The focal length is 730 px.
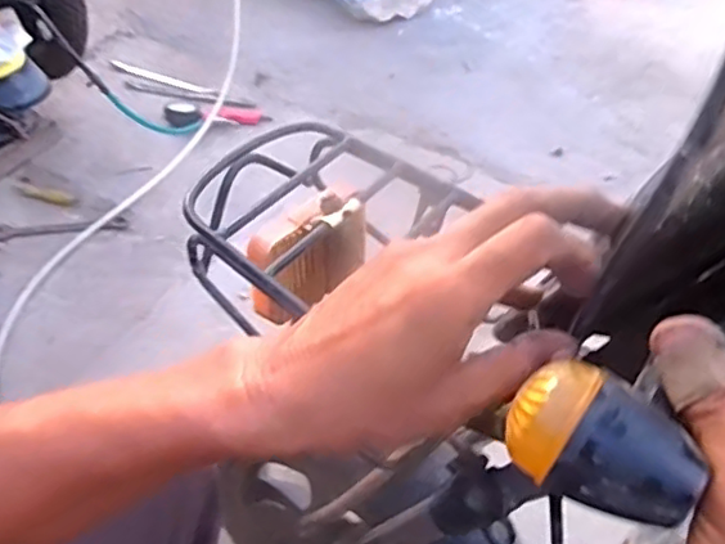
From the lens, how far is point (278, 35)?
173.0 centimetres

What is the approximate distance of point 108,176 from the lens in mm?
1424

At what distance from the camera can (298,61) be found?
1701 mm

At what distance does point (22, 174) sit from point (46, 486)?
1309 mm

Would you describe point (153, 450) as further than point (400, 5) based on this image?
No

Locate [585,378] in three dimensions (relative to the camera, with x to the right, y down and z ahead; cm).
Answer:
(7.7, 3.8, 25.2)

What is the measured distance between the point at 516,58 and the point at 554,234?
1643mm

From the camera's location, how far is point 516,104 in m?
1.681

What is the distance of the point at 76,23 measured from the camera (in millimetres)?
1433

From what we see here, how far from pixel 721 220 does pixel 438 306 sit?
0.107 metres

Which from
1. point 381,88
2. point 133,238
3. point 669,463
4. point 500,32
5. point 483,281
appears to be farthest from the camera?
point 500,32

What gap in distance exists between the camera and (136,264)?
1.331m

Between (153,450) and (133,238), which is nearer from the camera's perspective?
(153,450)

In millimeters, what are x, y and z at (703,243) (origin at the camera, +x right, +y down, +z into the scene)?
(128, -10, 280)

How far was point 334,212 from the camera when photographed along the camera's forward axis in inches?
18.94

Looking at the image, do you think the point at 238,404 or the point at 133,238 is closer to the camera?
the point at 238,404

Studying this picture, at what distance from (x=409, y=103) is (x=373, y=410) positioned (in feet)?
4.737

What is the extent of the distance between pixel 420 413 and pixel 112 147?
130.4cm

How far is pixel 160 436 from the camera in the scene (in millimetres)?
306

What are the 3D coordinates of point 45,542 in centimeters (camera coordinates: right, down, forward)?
(-16.1, 13.7, 35.2)

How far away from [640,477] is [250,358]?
0.549ft

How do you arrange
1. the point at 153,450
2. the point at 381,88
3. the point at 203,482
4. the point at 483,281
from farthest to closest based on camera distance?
the point at 381,88 → the point at 203,482 → the point at 153,450 → the point at 483,281

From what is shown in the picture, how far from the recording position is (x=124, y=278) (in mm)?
1316
